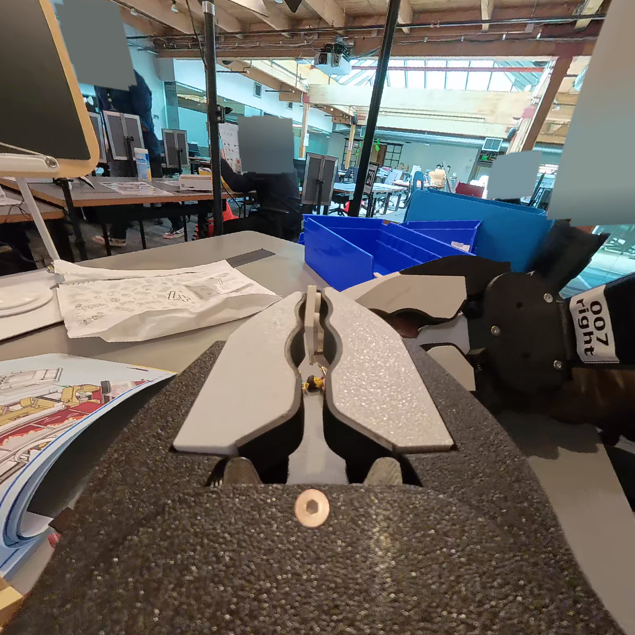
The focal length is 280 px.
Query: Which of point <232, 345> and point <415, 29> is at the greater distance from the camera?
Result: Point <415, 29>.
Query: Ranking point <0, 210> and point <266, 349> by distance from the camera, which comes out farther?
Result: Point <0, 210>.
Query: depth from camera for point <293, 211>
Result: 222.1 centimetres.
